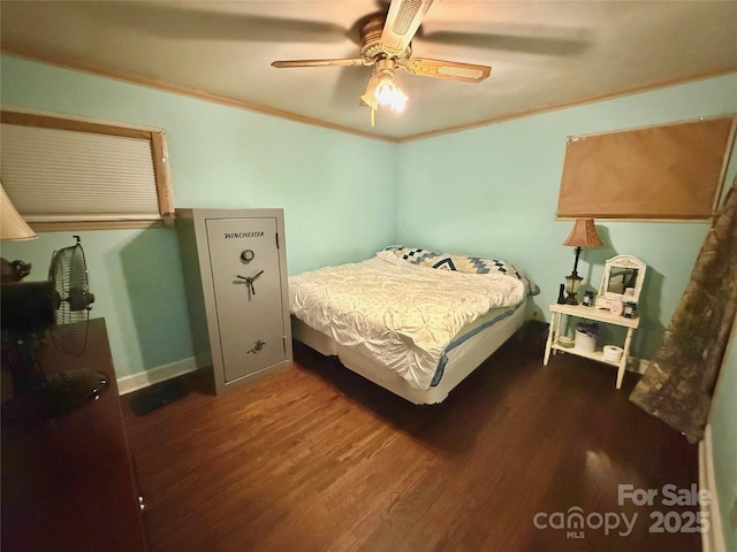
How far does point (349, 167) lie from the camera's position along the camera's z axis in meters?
3.28

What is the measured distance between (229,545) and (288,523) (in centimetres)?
23

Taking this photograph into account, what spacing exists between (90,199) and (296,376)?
1.88 m

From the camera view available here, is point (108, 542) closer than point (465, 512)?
Yes

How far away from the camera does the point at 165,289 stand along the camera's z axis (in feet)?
7.34

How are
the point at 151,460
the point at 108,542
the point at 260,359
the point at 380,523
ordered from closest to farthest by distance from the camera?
the point at 108,542, the point at 380,523, the point at 151,460, the point at 260,359

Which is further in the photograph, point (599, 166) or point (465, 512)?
point (599, 166)

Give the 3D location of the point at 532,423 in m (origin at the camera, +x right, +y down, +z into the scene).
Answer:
(1.05, 0.94, 1.82)

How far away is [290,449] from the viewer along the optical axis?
1.64 meters

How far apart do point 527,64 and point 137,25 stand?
7.25 ft

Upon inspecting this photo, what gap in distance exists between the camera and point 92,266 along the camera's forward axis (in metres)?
1.93

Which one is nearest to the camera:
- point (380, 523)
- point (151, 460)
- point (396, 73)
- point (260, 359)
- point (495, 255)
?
point (380, 523)

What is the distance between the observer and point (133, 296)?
212cm

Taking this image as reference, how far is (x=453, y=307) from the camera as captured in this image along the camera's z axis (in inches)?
73.7

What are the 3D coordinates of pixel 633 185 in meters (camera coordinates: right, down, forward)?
(2.08, -0.71, 2.22)

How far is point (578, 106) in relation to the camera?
2.38m

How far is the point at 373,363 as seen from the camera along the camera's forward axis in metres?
1.99

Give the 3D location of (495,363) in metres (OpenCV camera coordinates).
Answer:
(1.13, 0.78, 2.52)

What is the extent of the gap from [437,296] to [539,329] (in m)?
1.45

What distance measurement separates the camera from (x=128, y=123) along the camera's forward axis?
1.95 meters

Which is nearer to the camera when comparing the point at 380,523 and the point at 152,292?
the point at 380,523

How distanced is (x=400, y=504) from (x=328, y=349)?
47.9 inches

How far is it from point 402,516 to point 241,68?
106 inches
